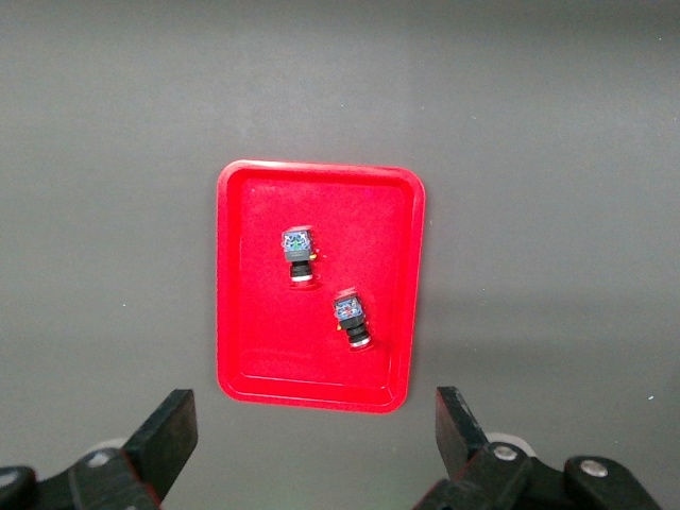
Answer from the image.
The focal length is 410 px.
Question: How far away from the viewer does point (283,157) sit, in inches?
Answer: About 21.4 in

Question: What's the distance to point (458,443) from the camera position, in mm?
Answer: About 120 mm

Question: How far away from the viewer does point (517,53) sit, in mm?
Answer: About 501 mm

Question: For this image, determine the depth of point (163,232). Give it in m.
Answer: About 0.574 m

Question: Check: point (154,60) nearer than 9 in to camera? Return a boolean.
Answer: False

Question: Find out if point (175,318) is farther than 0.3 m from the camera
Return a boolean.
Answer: True

